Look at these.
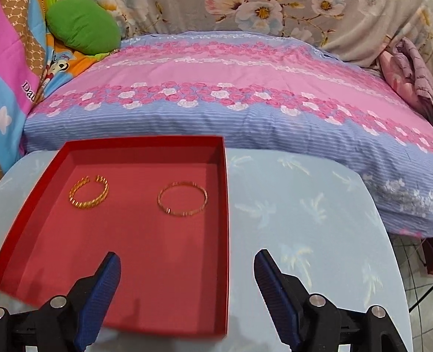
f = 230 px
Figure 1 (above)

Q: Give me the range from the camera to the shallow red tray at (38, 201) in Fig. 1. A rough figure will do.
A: approximately 228 mm
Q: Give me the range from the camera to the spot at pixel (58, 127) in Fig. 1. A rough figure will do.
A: approximately 382 mm
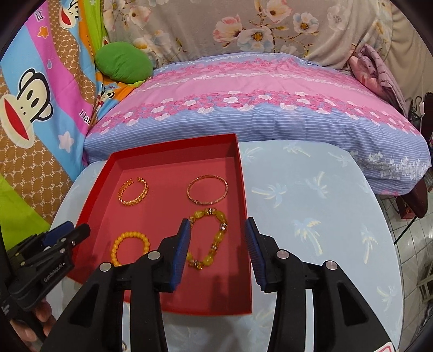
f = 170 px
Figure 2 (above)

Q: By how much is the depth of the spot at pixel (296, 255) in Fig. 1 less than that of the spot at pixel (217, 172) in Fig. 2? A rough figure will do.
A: 41 mm
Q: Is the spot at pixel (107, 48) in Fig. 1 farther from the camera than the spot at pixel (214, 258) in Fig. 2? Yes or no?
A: yes
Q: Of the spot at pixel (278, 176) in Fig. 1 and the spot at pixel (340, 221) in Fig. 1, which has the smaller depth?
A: the spot at pixel (340, 221) in Fig. 1
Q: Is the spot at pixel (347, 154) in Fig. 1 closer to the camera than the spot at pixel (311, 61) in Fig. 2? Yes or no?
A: yes
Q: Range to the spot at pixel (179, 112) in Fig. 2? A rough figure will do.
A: approximately 367 mm
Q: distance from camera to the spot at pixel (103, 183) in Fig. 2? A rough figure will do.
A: approximately 250 mm
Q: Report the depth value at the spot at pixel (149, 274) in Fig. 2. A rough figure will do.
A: approximately 63 mm
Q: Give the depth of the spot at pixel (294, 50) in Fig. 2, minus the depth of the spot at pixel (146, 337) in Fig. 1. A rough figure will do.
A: 553 mm
